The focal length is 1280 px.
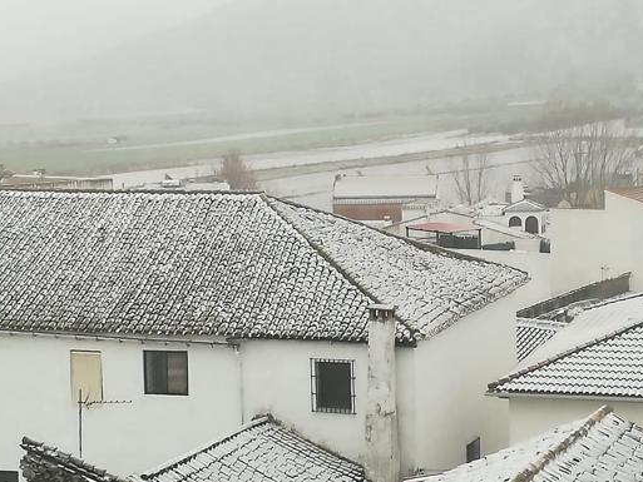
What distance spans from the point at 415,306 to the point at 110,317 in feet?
13.6

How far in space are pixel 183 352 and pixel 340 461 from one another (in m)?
2.67

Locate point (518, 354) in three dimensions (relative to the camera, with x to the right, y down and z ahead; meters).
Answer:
(3.46, 2.00, 22.52)

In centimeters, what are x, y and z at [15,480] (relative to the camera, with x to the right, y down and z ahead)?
(-434, 340, 1827)

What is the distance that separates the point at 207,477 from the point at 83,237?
21.3 ft

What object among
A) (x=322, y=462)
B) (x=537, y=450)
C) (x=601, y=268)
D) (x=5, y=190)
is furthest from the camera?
(x=601, y=268)

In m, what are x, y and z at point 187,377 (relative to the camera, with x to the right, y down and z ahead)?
(-1.81, 1.85, 17.38)

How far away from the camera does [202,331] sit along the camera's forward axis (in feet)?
55.5

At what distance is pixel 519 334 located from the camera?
2400 centimetres

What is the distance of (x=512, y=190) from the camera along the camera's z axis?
5899 cm

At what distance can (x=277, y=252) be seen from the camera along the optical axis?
1820cm

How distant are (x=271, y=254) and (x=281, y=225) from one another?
746mm

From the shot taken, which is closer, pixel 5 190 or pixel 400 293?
pixel 400 293

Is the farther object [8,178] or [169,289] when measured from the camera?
[8,178]

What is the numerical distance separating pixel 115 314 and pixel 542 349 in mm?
5856

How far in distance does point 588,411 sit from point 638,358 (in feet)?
3.25

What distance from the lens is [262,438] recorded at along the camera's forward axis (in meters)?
16.0

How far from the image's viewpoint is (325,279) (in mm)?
17360

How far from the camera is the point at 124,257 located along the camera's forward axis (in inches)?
742

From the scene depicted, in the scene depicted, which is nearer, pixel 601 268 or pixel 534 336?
pixel 534 336

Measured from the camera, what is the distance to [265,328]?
657 inches

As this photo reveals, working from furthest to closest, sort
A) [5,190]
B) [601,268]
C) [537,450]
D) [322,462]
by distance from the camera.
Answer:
1. [601,268]
2. [5,190]
3. [322,462]
4. [537,450]

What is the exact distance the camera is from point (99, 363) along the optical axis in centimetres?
1779
